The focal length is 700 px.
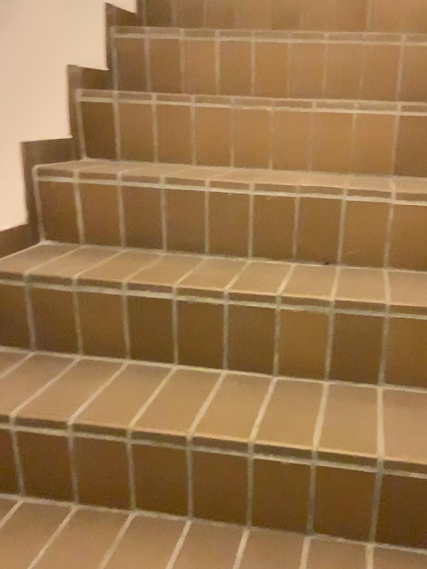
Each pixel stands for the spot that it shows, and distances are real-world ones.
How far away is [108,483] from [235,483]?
0.76ft

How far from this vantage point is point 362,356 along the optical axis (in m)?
1.36

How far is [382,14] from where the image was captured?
7.07 feet

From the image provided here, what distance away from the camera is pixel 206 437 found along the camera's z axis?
3.85 feet

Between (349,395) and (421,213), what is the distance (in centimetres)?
47

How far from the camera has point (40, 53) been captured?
1.74 m

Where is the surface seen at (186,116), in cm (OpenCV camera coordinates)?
(-7, -44, 187)

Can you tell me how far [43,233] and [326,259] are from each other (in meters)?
0.70

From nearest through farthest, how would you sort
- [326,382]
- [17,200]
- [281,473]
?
[281,473]
[326,382]
[17,200]

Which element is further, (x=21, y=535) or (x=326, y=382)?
(x=326, y=382)

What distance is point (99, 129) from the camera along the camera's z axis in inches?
76.3

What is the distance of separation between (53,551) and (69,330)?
0.49m

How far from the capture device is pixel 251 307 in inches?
54.0

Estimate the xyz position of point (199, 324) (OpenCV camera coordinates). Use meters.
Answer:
(-0.03, 0.08, 1.41)

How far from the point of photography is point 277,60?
2057 mm

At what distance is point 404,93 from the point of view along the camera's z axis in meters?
1.96

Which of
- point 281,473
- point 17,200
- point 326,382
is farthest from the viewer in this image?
point 17,200

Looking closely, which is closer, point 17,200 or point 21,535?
point 21,535

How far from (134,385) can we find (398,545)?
0.57 m

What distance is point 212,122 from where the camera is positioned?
6.10 ft

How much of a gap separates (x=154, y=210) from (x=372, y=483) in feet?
2.77

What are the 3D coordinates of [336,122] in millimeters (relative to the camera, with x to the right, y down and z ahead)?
(315, -414, 1795)
